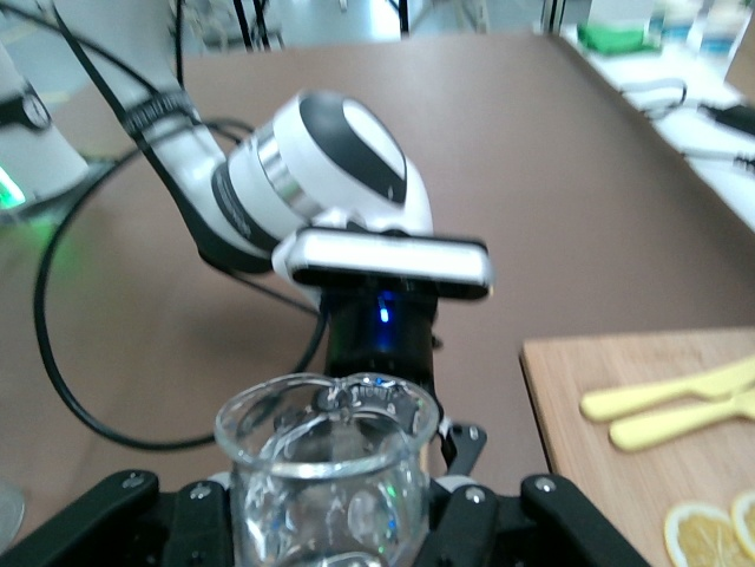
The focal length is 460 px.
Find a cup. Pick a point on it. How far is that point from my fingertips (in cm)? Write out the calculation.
Where the fingertips would meet: pixel (350, 451), depth ≈ 16.4 cm
Cup: pixel (328, 481), depth ≈ 10.4 cm
Forward = object depth - fingertip depth = 10.4 - 16.4 = -6.0 cm
Right of the fingertips ≈ -0.1 cm
Down from the fingertips ≈ -1.5 cm
Distance = sqrt(forward^2 + right^2 + down^2) = sqrt((-6.0)^2 + (-0.1)^2 + (-1.5)^2) = 6.2 cm
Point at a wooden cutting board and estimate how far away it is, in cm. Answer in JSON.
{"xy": [706, 466], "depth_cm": 32.9}
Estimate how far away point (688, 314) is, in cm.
45.3
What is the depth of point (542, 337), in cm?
44.8
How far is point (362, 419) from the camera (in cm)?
13.8
